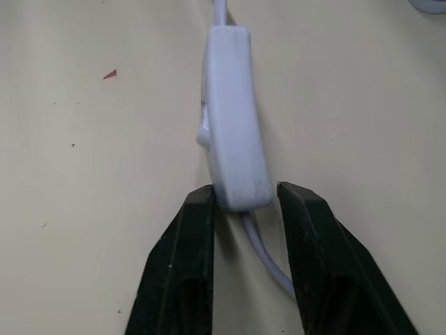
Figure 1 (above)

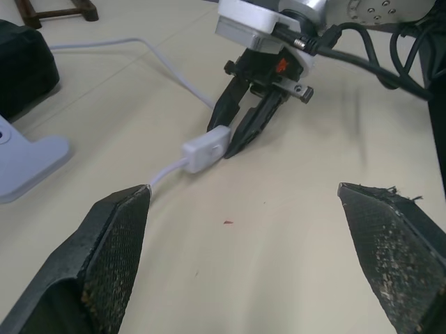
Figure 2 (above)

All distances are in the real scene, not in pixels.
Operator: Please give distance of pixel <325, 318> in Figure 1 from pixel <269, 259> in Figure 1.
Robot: 2.6 centimeters.
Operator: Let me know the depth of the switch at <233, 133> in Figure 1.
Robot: 8.2 centimeters.
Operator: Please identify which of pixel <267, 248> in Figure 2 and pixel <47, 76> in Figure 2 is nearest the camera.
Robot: Pixel <267, 248> in Figure 2.
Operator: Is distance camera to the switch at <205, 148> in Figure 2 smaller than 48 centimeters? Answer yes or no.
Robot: Yes.
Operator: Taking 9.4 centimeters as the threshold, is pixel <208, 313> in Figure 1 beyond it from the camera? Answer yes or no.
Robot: No.
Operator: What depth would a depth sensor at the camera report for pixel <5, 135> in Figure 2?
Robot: 25.1 centimeters.
